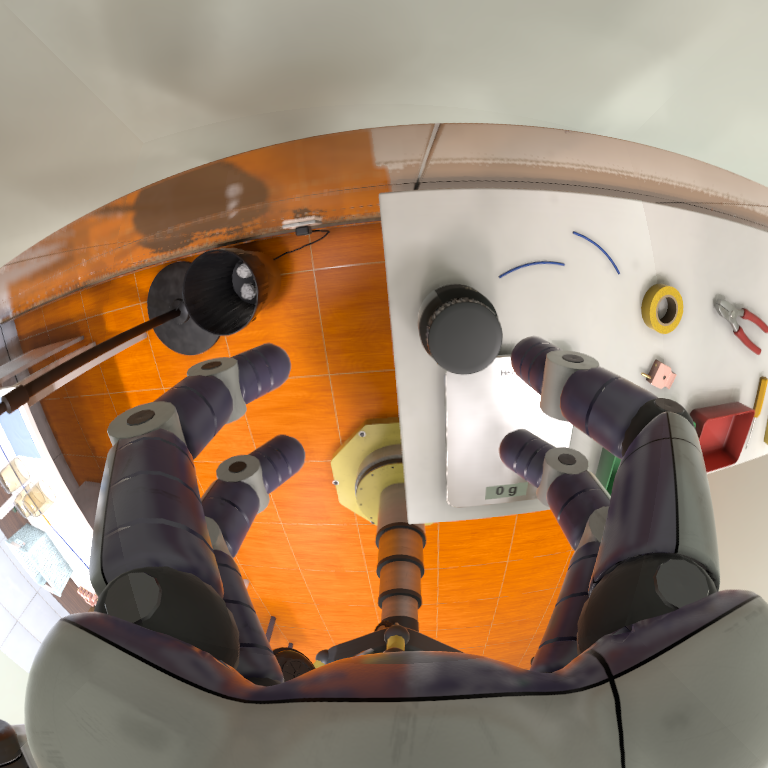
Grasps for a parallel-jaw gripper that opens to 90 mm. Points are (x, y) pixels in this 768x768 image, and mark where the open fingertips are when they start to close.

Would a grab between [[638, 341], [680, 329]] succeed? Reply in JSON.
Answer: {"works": false, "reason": "slips"}

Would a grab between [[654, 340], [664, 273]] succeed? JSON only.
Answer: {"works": true}

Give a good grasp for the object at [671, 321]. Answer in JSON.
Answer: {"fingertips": [[651, 337], [668, 277]]}

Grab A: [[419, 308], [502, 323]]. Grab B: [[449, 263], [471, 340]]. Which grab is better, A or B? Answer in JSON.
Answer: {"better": "A", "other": "finger_hits_object"}

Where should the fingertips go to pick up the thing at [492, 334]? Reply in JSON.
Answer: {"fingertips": [[419, 350], [497, 302]]}

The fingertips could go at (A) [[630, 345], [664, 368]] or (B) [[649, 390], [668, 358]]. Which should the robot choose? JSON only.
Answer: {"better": "B", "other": "finger_hits_object"}

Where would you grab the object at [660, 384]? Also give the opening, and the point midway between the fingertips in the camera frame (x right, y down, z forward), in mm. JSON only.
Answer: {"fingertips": [[647, 389], [665, 355]], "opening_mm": 55, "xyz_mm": [375, -15, 390]}

